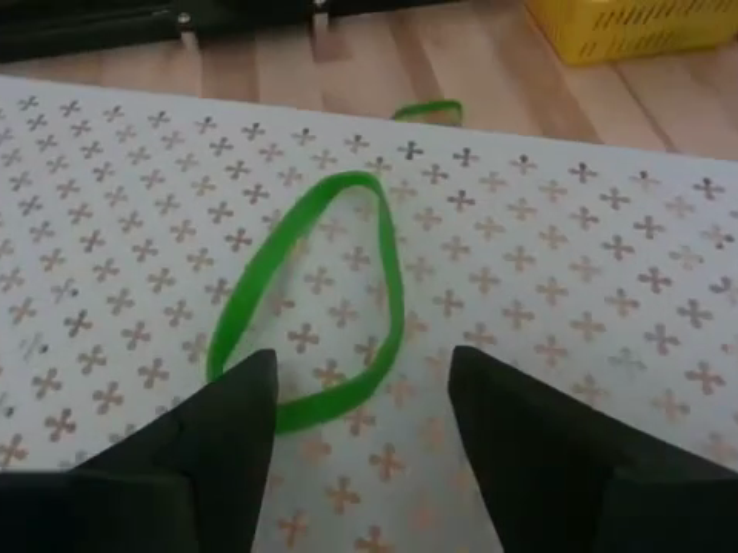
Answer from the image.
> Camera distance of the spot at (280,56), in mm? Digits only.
365
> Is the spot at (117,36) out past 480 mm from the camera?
No.
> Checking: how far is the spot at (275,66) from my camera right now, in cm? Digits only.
36.0
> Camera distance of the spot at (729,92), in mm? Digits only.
344
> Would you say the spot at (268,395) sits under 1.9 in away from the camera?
No.
